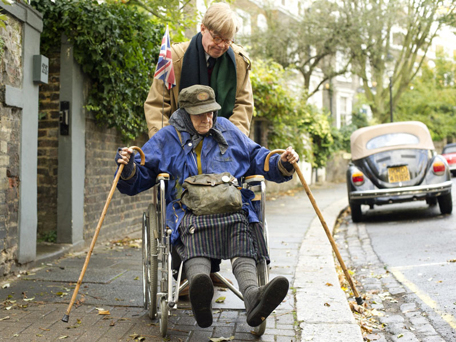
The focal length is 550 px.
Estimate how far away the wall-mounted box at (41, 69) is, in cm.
567.6
